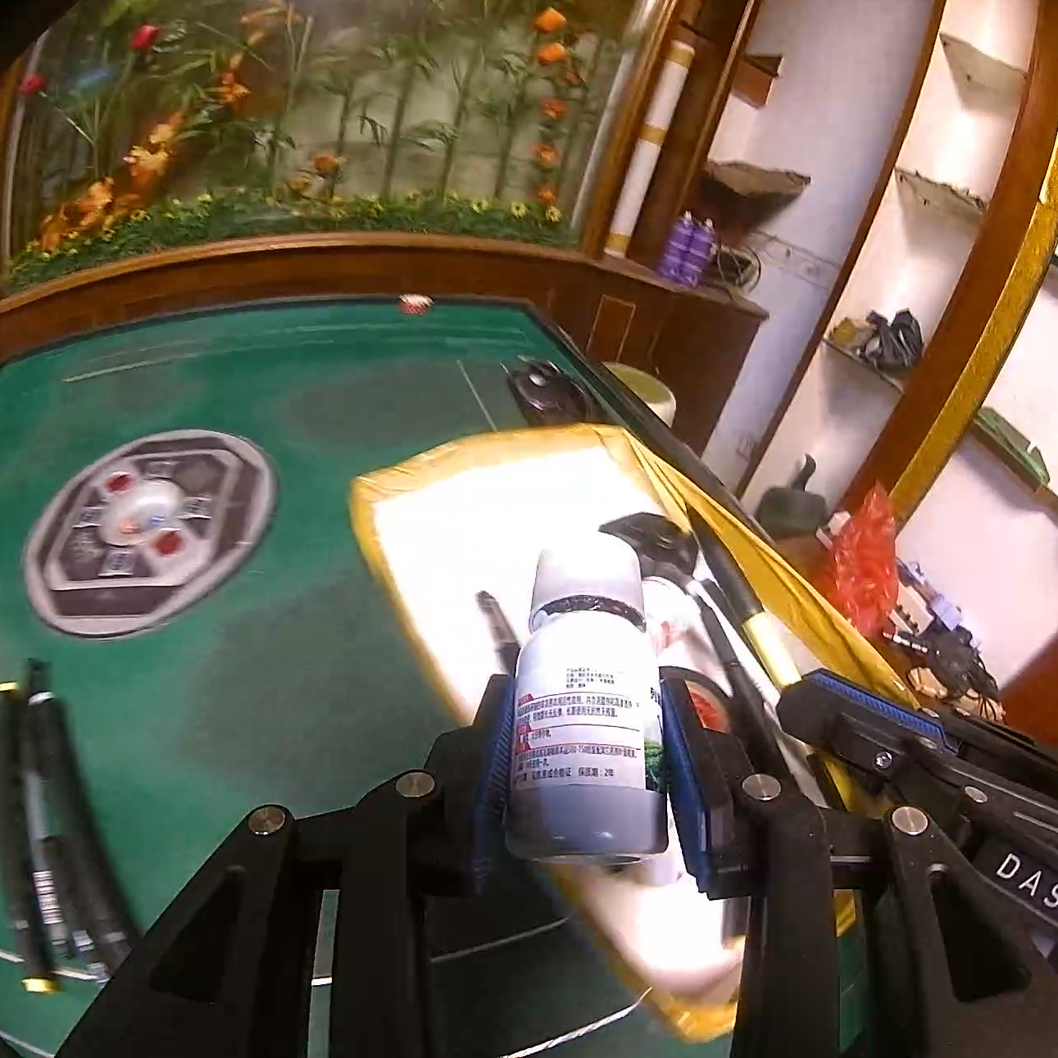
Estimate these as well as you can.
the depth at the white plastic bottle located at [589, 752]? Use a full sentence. Looking through the camera, the white plastic bottle located at [589, 752] is about 3.5 inches away.
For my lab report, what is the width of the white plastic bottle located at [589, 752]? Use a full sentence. The white plastic bottle located at [589, 752] measures 1.2 inches across.
